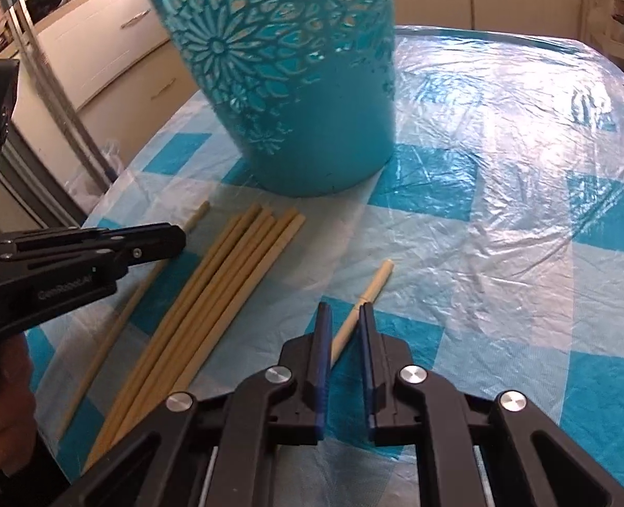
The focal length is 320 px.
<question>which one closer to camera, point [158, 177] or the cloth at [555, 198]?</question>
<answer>cloth at [555, 198]</answer>
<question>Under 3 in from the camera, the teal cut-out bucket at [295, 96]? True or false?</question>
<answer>false</answer>
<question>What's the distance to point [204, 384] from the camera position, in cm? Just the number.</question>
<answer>13.1</answer>
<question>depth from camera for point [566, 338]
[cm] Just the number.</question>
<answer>9.4</answer>
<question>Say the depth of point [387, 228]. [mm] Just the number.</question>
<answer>154</answer>
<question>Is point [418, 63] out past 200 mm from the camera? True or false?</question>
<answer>true</answer>
